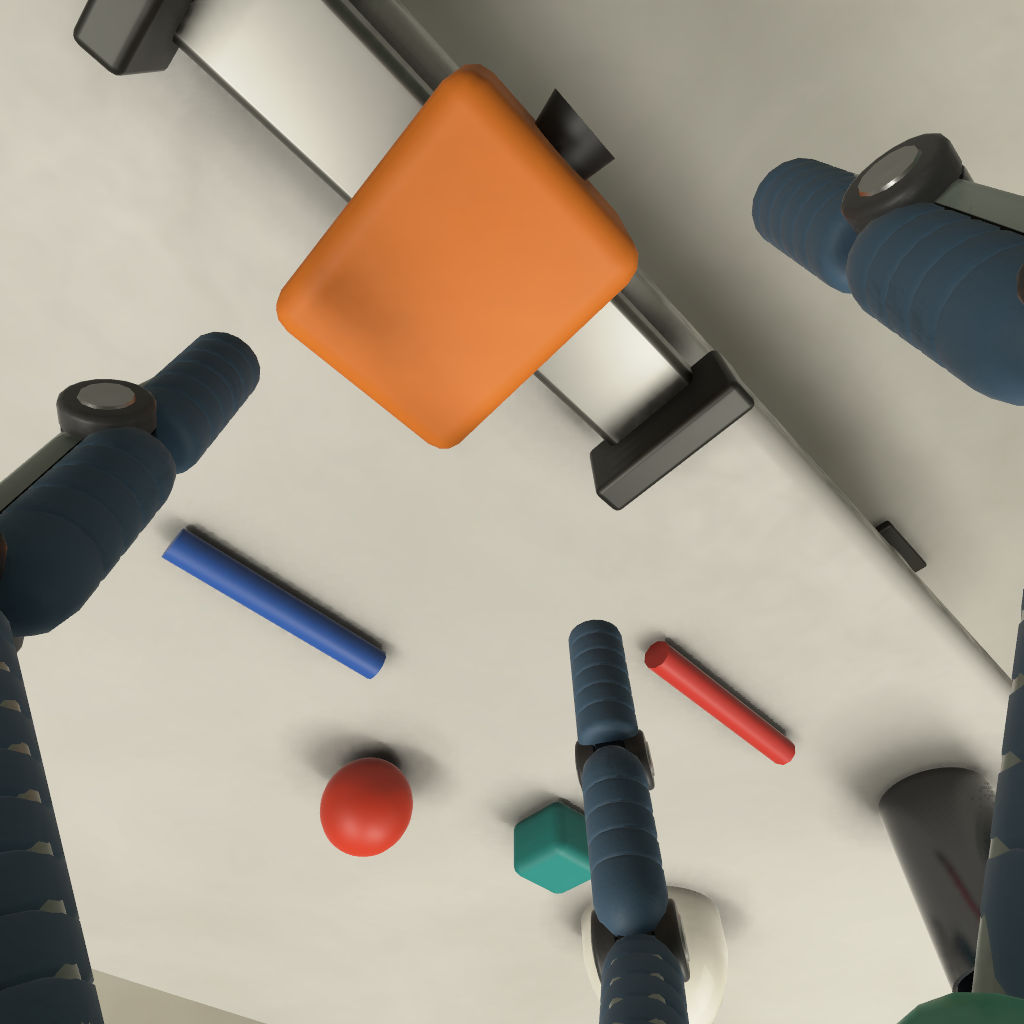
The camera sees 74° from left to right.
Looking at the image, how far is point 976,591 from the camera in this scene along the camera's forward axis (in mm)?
1413

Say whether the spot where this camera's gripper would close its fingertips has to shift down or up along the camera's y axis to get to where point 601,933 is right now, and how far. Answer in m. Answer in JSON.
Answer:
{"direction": "down", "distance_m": 0.106}

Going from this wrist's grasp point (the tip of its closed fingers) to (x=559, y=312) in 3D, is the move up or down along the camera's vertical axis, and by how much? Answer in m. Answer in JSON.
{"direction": "up", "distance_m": 0.035}

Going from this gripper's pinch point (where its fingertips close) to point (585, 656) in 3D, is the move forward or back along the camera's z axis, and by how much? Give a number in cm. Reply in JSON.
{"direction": "forward", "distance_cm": 2.4}

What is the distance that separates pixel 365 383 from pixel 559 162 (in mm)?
79

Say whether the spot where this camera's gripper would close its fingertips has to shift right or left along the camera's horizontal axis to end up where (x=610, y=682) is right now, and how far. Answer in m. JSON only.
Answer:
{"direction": "right", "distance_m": 0.021}

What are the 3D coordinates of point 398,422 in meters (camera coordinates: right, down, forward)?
(-0.053, -0.042, 0.318)

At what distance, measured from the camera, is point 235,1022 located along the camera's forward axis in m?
2.135

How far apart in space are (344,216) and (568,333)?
66 millimetres

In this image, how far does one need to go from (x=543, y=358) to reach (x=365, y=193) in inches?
2.49

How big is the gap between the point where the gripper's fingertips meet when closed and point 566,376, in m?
0.113

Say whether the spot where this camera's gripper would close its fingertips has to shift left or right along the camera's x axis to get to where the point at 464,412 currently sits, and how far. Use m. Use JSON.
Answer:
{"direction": "left", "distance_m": 0.019}

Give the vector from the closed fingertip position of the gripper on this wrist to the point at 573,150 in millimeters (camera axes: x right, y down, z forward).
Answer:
(11, -76, 15)

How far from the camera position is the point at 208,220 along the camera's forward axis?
26.7 centimetres

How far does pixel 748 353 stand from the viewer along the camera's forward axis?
1117 mm

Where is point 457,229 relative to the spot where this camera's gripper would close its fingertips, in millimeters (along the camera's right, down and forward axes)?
(-19, -52, 8)

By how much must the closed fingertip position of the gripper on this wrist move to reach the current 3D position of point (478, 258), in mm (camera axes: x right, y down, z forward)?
(-14, -46, 12)

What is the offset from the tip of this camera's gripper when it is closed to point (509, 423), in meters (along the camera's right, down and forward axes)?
(-0.006, -0.021, 0.152)

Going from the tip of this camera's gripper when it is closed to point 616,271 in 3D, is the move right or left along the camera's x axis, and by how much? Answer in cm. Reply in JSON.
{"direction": "right", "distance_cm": 2.3}

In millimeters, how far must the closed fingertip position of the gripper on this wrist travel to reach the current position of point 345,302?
65
